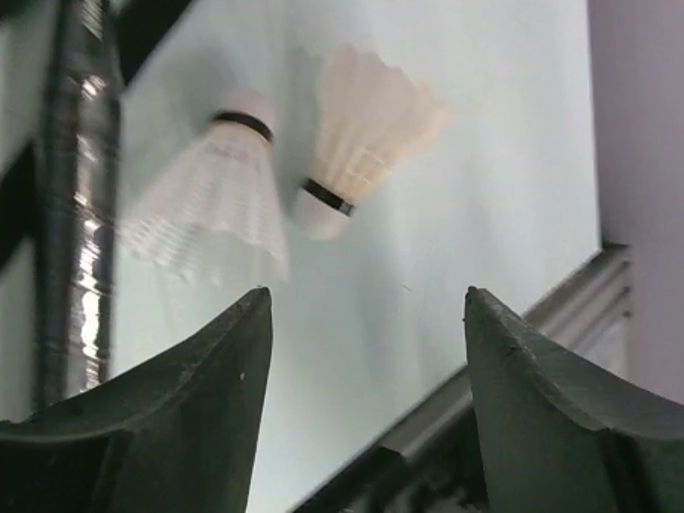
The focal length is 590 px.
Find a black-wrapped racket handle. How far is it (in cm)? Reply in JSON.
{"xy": [80, 172], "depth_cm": 18.7}
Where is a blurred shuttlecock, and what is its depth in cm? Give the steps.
Location: (212, 195)
Endpoints: (141, 197), (273, 185)
Size in the image = √((273 − 141)² + (197 − 185)²) = 133 px
True size ≈ 5.1 cm
Depth = focal length × true size / size in the image = 590 × 5.1 / 133 = 22.6 cm
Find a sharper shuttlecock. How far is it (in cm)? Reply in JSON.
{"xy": [363, 142], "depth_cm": 26.4}
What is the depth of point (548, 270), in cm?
49.0
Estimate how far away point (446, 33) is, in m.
0.359
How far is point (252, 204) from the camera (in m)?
0.232
